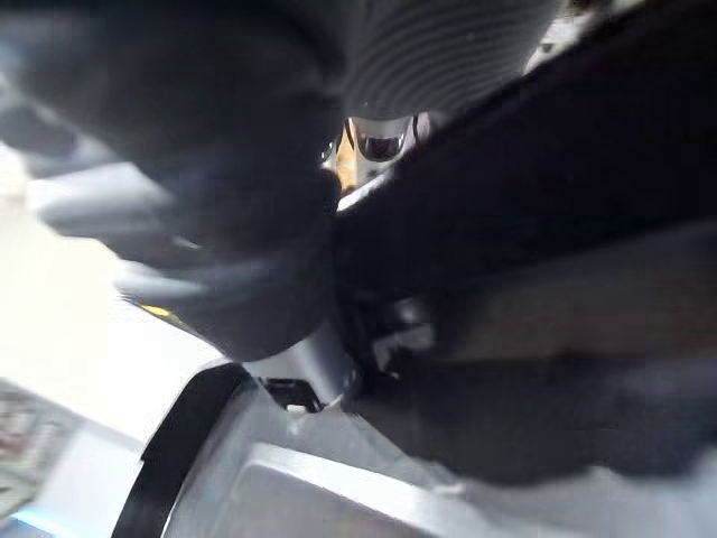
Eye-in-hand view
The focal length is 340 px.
depth of the point at <425, 404>
Give it in inches. Leave out the unit.
3.5
Tell me how far into the scene the point at <666, 277> sits, measured from the camera. Give it in inches. Leave out the unit.
2.5
The point at <467, 135> further away than the point at <529, 521>? Yes or no?
no
Depth of the point at <555, 513> from the viewer (inches)? Leave out the unit.
2.7
Estimate the distance that separates the point at <467, 135> and the point at <529, 521>. Give it in inches. Leave out the unit.
3.2
Camera-to-point at <257, 231> range (inches)? Leave out the unit.
2.0
How far does the point at <315, 43> lie from the point of view of this shot (inches)? Leave out the unit.
1.6
